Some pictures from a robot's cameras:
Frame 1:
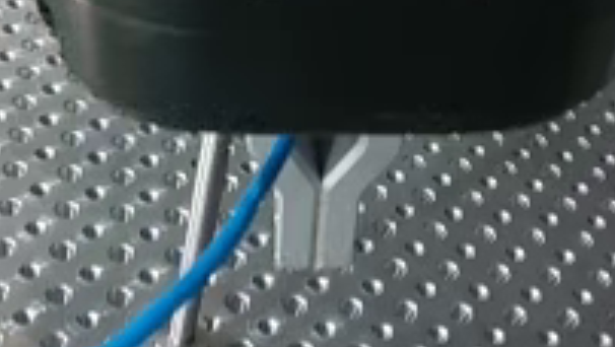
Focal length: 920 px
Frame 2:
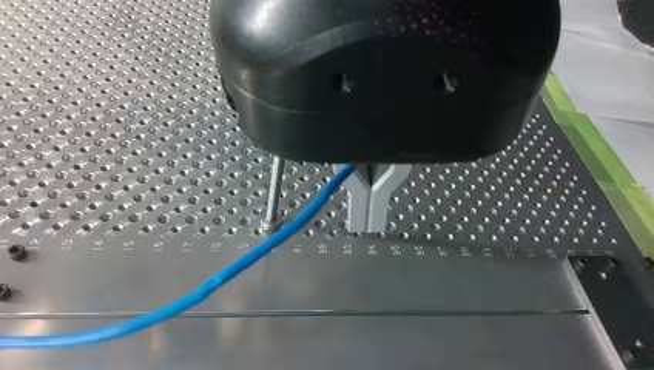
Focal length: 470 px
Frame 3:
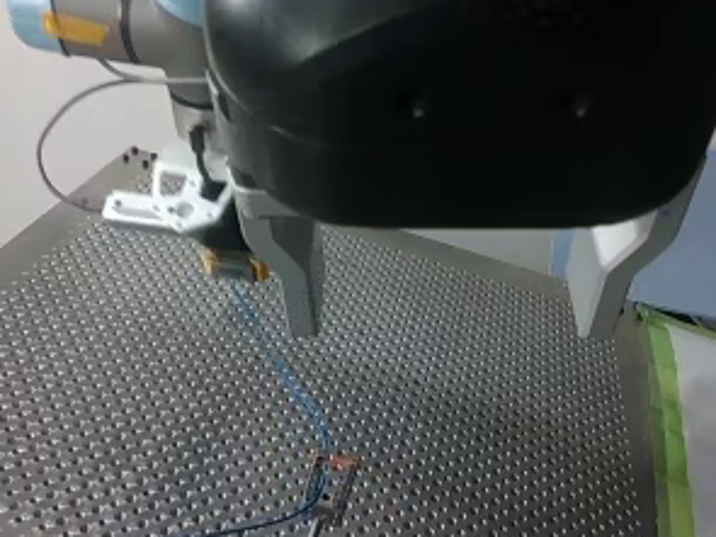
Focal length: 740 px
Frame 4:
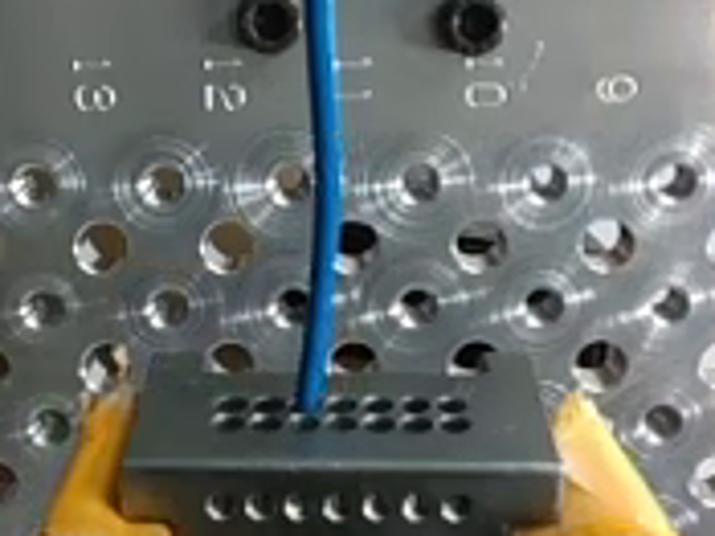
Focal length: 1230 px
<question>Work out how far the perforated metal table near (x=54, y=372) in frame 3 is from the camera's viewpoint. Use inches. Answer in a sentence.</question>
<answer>The camera's distance to the perforated metal table near (x=54, y=372) in frame 3 comes out to 29.4 inches.</answer>
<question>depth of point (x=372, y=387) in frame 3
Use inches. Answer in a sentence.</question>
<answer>As far as I can tell, point (x=372, y=387) in frame 3 is 32.5 inches from the camera.</answer>
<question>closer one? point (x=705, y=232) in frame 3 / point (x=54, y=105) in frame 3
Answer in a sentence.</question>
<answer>Comparing point (x=705, y=232) in frame 3 and point (x=54, y=105) in frame 3, the smaller distance from the camera belongs to point (x=705, y=232) in frame 3.</answer>
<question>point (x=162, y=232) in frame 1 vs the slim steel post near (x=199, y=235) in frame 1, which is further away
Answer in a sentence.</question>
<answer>Ranking point (x=162, y=232) in frame 1 and the slim steel post near (x=199, y=235) in frame 1 by depth, the farther comes out as point (x=162, y=232) in frame 1.</answer>
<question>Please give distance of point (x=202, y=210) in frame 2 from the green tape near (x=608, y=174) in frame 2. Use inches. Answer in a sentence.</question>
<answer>The Euclidean distance from point (x=202, y=210) in frame 2 to the green tape near (x=608, y=174) in frame 2 measures 16.2 inches.</answer>
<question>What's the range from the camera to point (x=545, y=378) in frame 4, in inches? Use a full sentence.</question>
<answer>The camera's distance to point (x=545, y=378) in frame 4 comes out to 7.9 inches.</answer>
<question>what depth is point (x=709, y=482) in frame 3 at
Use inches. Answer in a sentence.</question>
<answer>From the lens, point (x=709, y=482) in frame 3 is about 32.1 inches away.</answer>
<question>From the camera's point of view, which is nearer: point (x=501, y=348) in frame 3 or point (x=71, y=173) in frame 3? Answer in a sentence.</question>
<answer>Measured from the camera, the closer of point (x=501, y=348) in frame 3 and point (x=71, y=173) in frame 3 is point (x=501, y=348) in frame 3.</answer>
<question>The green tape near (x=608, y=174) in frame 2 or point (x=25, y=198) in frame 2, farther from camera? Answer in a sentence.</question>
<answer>Of the green tape near (x=608, y=174) in frame 2 and point (x=25, y=198) in frame 2, the camera is farther from the green tape near (x=608, y=174) in frame 2.</answer>
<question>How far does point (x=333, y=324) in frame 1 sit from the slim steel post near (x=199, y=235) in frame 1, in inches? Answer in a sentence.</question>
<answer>The vector from the slim steel post near (x=199, y=235) in frame 1 to point (x=333, y=324) in frame 1 has a length of 3.1 inches.</answer>
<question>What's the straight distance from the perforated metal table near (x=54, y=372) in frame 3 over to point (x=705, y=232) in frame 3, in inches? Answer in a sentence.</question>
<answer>The distance separating the perforated metal table near (x=54, y=372) in frame 3 and point (x=705, y=232) in frame 3 is roughly 38.8 inches.</answer>
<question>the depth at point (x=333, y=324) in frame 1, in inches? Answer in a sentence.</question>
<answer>The distance from the camera to point (x=333, y=324) in frame 1 is 12.4 inches.</answer>
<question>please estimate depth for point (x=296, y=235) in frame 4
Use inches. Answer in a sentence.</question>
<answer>The z-distance from the camera to point (x=296, y=235) in frame 4 is 7.6 inches.</answer>
